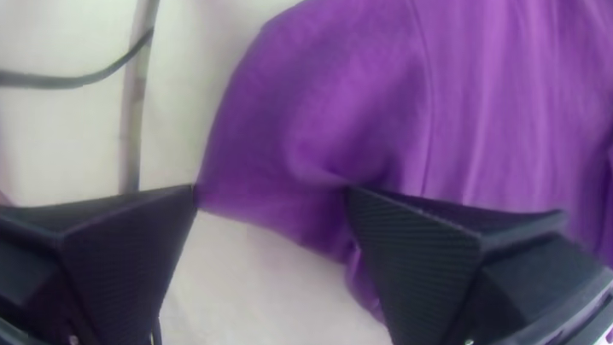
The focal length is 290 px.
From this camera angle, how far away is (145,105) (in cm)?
14.9

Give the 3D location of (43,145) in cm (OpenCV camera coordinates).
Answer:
(-21.9, -1.0, 17.3)

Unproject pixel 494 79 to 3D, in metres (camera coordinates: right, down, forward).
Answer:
(0.080, -0.034, 0.100)

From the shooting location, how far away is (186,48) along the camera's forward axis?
138 millimetres

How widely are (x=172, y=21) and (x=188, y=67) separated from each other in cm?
3.1

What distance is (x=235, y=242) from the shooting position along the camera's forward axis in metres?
0.157

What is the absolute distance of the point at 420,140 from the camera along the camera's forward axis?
95 millimetres

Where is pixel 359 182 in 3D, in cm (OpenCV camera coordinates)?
(1.9, 0.4, 10.6)

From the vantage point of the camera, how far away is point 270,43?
94mm

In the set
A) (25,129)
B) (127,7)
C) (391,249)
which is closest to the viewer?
(391,249)

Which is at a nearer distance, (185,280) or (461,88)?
(461,88)

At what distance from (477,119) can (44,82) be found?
0.965 ft

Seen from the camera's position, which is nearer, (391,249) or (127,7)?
(391,249)

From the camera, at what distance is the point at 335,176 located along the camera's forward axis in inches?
4.15

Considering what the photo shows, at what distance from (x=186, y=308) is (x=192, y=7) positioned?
192mm

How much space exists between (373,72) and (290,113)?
0.100ft

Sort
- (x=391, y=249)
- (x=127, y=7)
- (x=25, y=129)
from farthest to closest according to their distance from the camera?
(x=25, y=129) → (x=127, y=7) → (x=391, y=249)

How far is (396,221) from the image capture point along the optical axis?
78 mm

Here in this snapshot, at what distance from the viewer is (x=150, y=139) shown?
0.501 ft

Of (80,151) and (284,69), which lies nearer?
(284,69)

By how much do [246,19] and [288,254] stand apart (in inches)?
4.90

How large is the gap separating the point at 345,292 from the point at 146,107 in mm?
155

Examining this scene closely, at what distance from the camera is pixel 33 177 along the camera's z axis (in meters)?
0.185
